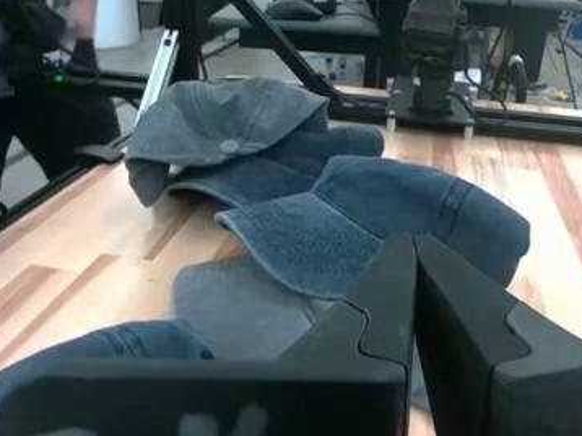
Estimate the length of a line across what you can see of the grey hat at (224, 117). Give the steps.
Physical span ≈ 16.9 cm
Edges: (127, 159), (298, 86)
Span in the image = √((298 - 127)² + (159 - 86)²) = 186 px
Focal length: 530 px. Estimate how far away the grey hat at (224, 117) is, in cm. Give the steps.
Depth = focal length × physical span / span in the image = 530 × 16.9 / 186 = 48.2 cm
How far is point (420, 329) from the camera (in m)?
0.09
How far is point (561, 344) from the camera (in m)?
0.06
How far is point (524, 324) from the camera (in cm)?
6.8
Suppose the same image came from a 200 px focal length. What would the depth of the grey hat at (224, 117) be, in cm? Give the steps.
Depth = focal length × physical span / span in the image = 200 × 16.9 / 186 = 18.2 cm
